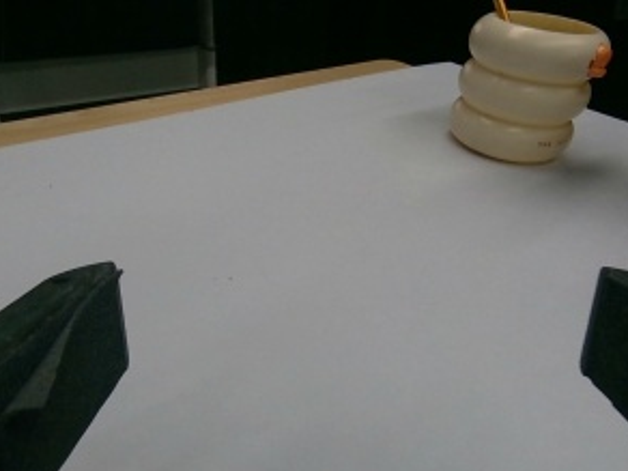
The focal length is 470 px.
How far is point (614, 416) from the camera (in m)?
0.197
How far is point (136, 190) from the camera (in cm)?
30.6
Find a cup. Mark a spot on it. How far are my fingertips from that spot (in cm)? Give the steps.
Where the fingertips would meet: pixel (345, 289), depth ≈ 11.4 cm
Cup: pixel (540, 52), depth ≈ 32.8 cm
Forward = object depth - fingertip depth = 32.8 - 11.4 = 21.4 cm
Right of the fingertips ≈ 15.7 cm
Down from the fingertips ≈ -15.3 cm
Distance = √(forward² + right² + down²) = √(21.4² + 15.7² + (-15.3)²) = 30.6 cm
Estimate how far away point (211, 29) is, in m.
1.644
